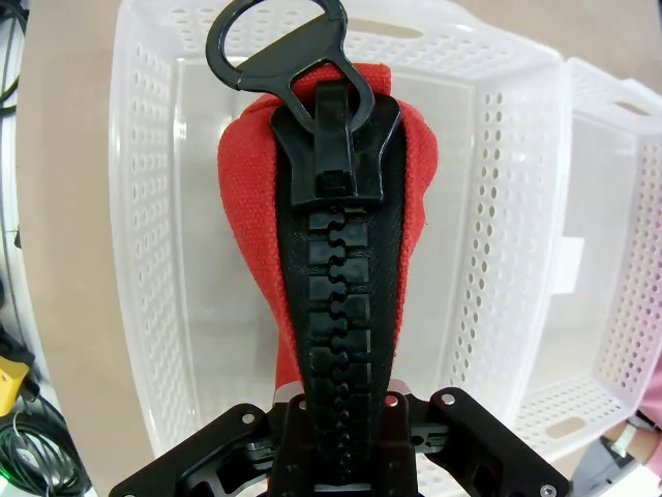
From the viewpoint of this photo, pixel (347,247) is 7.3 cm away.
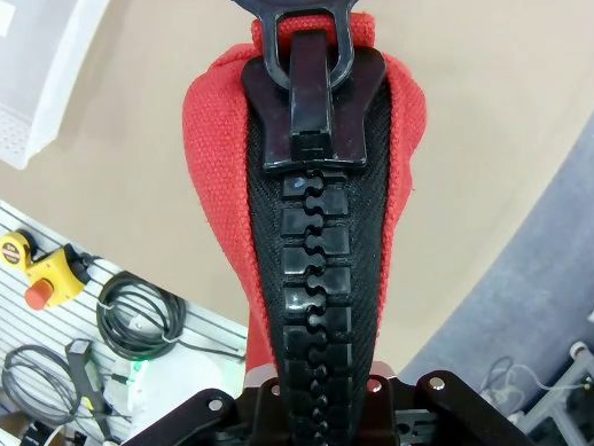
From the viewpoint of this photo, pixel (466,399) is 9.5 cm away.
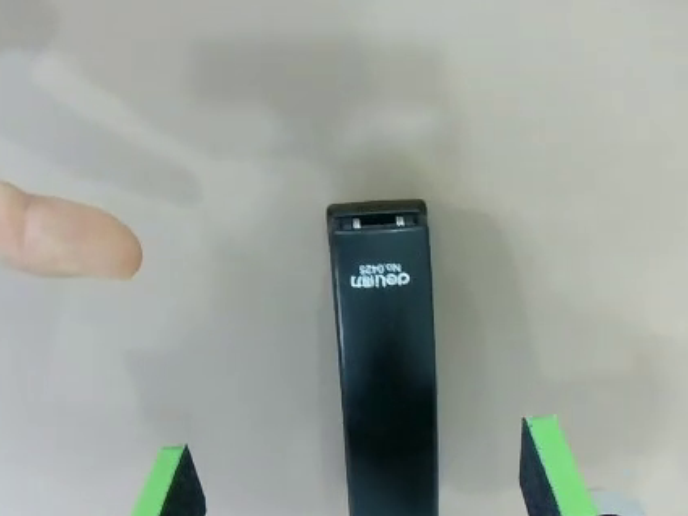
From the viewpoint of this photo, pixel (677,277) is 20.1 cm away.
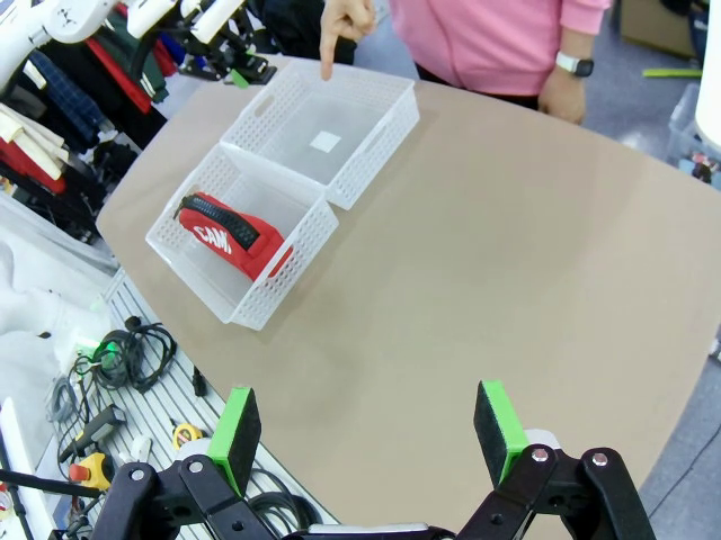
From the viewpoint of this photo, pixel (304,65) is 68.4 cm away.
